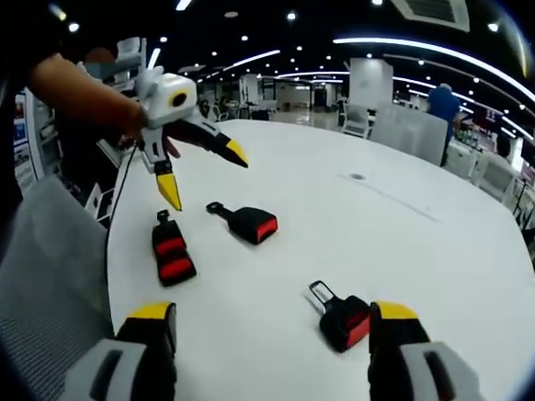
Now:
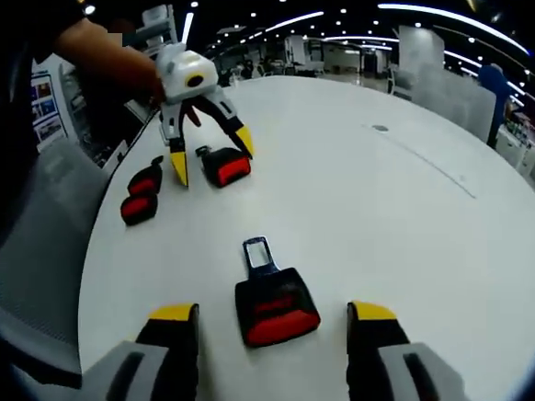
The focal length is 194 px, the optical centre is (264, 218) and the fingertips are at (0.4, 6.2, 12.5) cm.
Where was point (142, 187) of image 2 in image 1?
[169, 246]
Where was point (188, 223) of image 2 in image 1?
[241, 279]
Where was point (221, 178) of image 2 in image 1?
[258, 238]
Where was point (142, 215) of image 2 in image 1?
[184, 275]
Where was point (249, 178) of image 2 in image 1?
[276, 234]
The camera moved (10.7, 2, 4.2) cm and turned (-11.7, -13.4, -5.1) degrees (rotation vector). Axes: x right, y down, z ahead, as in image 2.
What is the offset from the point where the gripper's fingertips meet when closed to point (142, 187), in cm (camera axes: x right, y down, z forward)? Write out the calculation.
Same point in image 1: (169, 246)
Lens distortion: too large to triangulate
Depth ≈ 24.4 cm
Right of the camera ≈ -18.2 cm
Down from the camera ≈ -4.7 cm
Offset = (right, down, depth) - fingertips = (-18.2, -4.7, 24.4) - (0.4, 6.2, 12.5) = (-18.6, -10.9, 11.9) cm
Would closing now pinch that exact spot? no
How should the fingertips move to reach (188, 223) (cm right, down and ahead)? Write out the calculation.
Same point in image 1: (241, 279)
Lens distortion: small
With the camera's turn undone = (241, 279) rotated by (11.7, 13.4, 5.1) degrees = (283, 237)
Disparity in x = 283 - 188 = 95 px
Pixels from centre = 283 - 264 = 19 px
Depth = (focal length * move right - pixels from centre * move ahead) / disparity = (194 * 10.7 - 19 * 4.2) / 95 = (2075.8 - 79.8) / 95 = 1996 / 95 = 21.0 cm
Right of the camera ≈ -8.7 cm
Down from the camera ≈ 0.6 cm
Offset = (right, down, depth) - fingertips = (-8.7, 0.6, 21.0) - (0.4, 6.2, 12.5) = (-9.1, -5.6, 8.5) cm
Would closing now pinch that exact spot? no
